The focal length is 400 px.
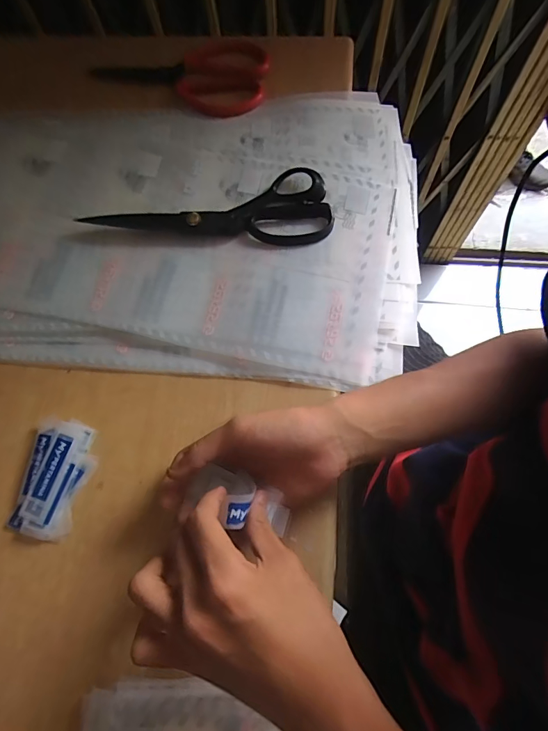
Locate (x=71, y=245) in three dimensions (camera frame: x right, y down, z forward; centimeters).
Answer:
(-19.9, -11.8, 39.3)

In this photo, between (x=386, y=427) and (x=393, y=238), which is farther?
(x=393, y=238)

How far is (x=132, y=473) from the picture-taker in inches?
13.10

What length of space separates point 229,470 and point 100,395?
0.14 metres

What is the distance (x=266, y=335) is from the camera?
13.96 inches

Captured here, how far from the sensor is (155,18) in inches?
23.71

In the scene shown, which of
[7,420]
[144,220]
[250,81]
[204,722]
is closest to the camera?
[204,722]

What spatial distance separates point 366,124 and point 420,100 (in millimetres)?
475

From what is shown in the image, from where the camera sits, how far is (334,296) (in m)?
0.37

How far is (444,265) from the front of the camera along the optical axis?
123.4 cm

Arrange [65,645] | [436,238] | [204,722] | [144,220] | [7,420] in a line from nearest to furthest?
[204,722] < [65,645] < [7,420] < [144,220] < [436,238]

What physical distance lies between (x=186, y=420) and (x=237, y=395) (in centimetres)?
4.9

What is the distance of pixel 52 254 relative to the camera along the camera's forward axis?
0.39 metres

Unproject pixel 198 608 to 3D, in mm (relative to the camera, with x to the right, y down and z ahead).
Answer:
(-38, 122, 199)

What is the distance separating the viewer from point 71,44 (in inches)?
19.18

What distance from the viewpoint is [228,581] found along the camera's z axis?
7.88 inches

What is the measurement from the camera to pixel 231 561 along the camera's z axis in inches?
8.27

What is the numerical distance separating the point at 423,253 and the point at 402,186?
0.86 m

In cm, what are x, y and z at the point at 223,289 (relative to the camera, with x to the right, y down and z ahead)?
(-4.7, -7.2, 37.4)

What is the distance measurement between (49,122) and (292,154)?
0.27 m

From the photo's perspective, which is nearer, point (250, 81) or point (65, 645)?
point (65, 645)

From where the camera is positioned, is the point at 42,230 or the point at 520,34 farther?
the point at 520,34

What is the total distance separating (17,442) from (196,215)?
258 mm
